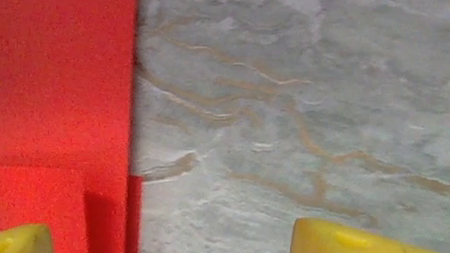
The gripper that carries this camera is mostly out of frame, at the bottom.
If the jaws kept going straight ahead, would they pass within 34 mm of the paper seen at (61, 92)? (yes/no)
No.
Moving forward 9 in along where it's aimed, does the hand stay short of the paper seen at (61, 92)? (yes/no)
No.
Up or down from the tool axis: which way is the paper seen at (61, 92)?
Down.
